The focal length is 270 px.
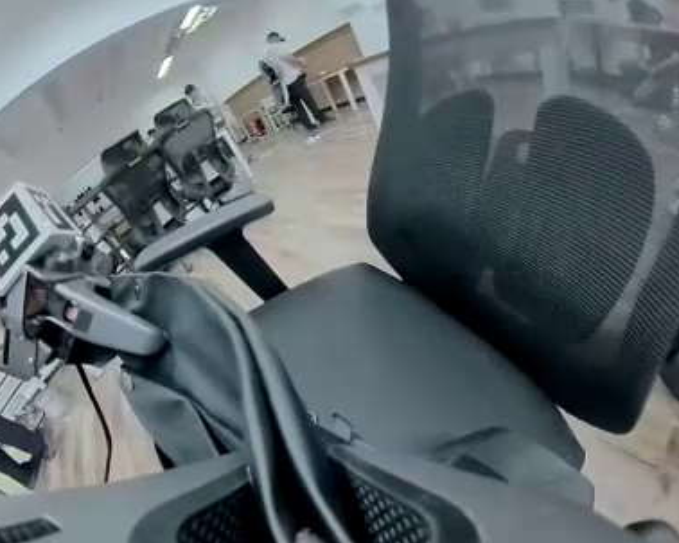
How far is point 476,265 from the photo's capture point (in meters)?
0.34

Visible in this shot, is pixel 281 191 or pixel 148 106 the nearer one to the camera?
pixel 281 191

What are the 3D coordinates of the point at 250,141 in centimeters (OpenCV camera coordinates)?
(-181.0, -278.5, 528.2)

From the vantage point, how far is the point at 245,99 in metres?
4.82

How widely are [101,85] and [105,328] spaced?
258.55 inches

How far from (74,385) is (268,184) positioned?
2.71 metres

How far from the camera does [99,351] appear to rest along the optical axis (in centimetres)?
18.2

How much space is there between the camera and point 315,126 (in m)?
4.26

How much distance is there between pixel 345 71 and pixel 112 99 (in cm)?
448.4

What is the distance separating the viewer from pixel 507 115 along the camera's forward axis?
25.7cm

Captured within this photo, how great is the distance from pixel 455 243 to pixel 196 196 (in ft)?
7.37

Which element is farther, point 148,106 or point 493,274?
point 148,106

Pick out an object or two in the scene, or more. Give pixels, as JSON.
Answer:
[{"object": "strap", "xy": [290, 502]}]

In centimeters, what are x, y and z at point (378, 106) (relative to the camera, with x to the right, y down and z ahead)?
(18.5, -74.9, 115.5)

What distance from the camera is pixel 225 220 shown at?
40.1cm

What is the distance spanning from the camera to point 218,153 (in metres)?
2.07

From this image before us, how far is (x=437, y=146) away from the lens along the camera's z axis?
34.6cm

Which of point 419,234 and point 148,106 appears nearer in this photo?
point 419,234
